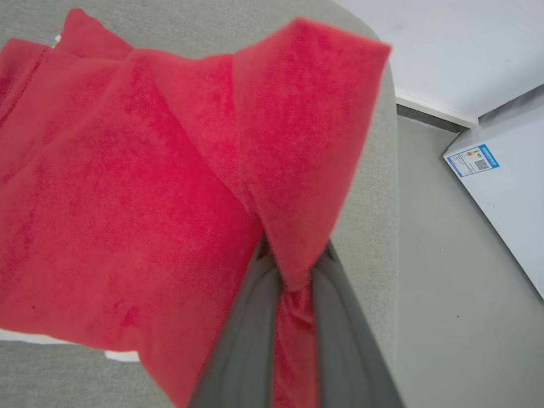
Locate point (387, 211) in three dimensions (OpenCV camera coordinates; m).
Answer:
(0.104, 0.007, 0.241)

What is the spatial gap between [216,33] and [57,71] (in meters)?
0.120

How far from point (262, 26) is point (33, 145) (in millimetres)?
194

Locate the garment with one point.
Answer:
(101, 187)

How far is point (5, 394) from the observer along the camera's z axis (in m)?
0.145

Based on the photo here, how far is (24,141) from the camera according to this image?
0.143 metres

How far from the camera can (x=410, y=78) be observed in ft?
1.982

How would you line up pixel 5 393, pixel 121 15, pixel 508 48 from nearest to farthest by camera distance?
pixel 5 393 → pixel 121 15 → pixel 508 48

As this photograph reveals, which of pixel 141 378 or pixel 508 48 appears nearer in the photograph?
pixel 141 378

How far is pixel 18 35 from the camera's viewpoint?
176mm

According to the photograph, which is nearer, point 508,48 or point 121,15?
point 121,15

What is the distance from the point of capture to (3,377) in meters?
0.146

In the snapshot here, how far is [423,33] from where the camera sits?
1.576ft

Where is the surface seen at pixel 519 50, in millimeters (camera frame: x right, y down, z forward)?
(477, -297, 481)

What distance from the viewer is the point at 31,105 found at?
0.479 feet

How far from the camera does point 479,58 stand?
51.7cm

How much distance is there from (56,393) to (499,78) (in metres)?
0.836

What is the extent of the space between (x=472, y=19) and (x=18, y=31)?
0.605 metres
